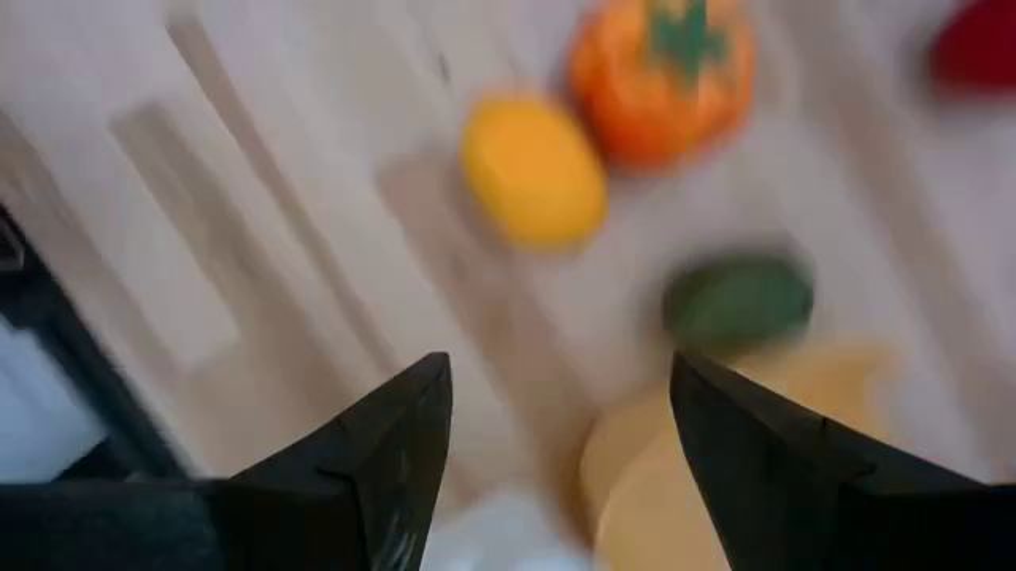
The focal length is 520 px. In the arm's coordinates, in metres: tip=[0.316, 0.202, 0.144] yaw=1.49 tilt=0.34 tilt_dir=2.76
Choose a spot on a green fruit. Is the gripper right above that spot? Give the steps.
Green fruit: at (738, 302)
Where the gripper would land: (507, 314)
Error right in the image ≈ 0.100 m
Error up in the image ≈ 0.008 m
Image right, in the arm's axes = (cos(yaw), sin(yaw)) = (cos(1.49), sin(1.49)) = (0.081, 0.997)
Image up, in the arm's axes = (-sin(yaw), cos(yaw)) = (-0.997, 0.081)
Move = error right × image right + error up × image up = 0.100 × (0.081, 0.997) + 0.008 × (-0.997, 0.081) = (0.000, 0.100) m
New position = tip + move = (0.316, 0.202) + (0.000, 0.100) = (0.316, 0.302) m
Length of the move = √(0.000² + 0.100²) = 0.100 m
Lined up (within 0.02 m)? 0.100 ≥ 0.02, so no
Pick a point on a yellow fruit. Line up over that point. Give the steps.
Yellow fruit: at (534, 172)
Where the gripper would land: (507, 314)
Error right in the image ≈ 0.006 m
Error up in the image ≈ 0.061 m
Image right, in the arm's axes = (cos(yaw), sin(yaw)) = (cos(1.49), sin(1.49)) = (0.081, 0.997)
Image up, in the arm's axes = (-sin(yaw), cos(yaw)) = (-0.997, 0.081)
Move = error right × image right + error up × image up = 0.006 × (0.081, 0.997) + 0.061 × (-0.997, 0.081) = (-0.060, 0.011) m
New position = tip + move = (0.316, 0.202) + (-0.060, 0.011) = (0.256, 0.213) m
Length of the move = √((-0.060)² + 0.011²) = 0.061 m
Lined up before the move (within 0.02 m)? 0.061 ≥ 0.02, so no
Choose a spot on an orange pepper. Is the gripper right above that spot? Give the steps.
Orange pepper: at (662, 72)
Where the gripper would land: (507, 314)
Error right in the image ≈ 0.054 m
Error up in the image ≈ 0.098 m
Image right, in the arm's axes = (cos(yaw), sin(yaw)) = (cos(1.49), sin(1.49)) = (0.081, 0.997)
Image up, in the arm's axes = (-sin(yaw), cos(yaw)) = (-0.997, 0.081)
Move = error right × image right + error up × image up = 0.054 × (0.081, 0.997) + 0.098 × (-0.997, 0.081) = (-0.093, 0.062) m
New position = tip + move = (0.316, 0.202) + (-0.093, 0.062) = (0.223, 0.264) m
Length of the move = √((-0.093)² + 0.062²) = 0.112 m
Lined up (within 0.02 m)? 0.112 ≥ 0.02, so no
